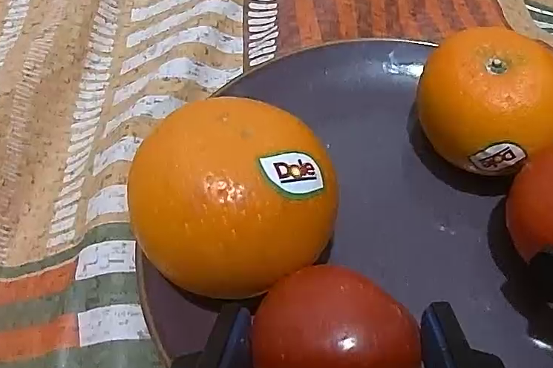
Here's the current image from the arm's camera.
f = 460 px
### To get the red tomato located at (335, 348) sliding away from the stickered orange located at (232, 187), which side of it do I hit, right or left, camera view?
left

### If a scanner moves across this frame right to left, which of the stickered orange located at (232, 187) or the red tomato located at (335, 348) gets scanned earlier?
the red tomato

